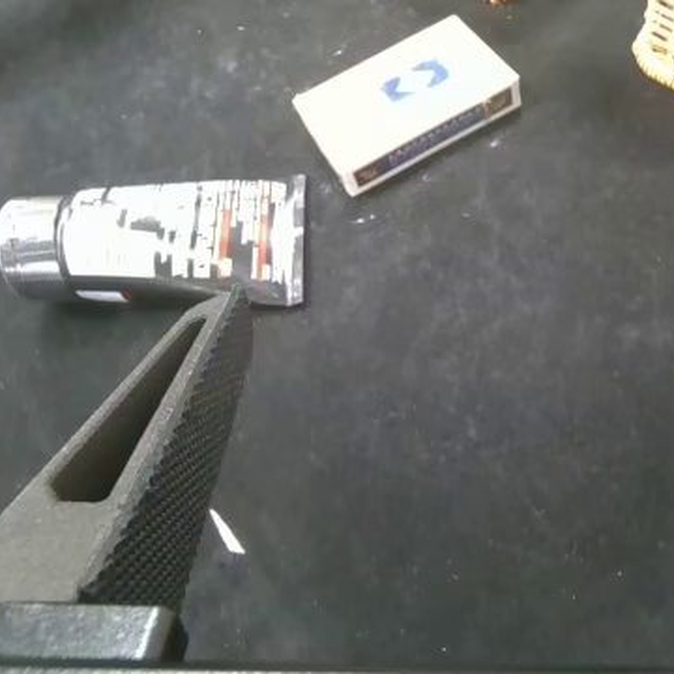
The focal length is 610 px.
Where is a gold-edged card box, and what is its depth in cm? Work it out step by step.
Pixel: (405, 103)
Endpoints: (320, 149), (495, 53)
Size in pixels = √((495 - 320)² + (149 - 53)²) = 200 px
True size ≈ 9.6 cm
Distance from the camera = focal length × true size / size in pixels = 610 × 9.6 / 200 = 29.3 cm
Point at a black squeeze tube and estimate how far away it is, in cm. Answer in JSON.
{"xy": [150, 244], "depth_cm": 26.1}
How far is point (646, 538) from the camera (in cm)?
20.1
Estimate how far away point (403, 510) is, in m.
0.219
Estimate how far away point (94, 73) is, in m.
0.374
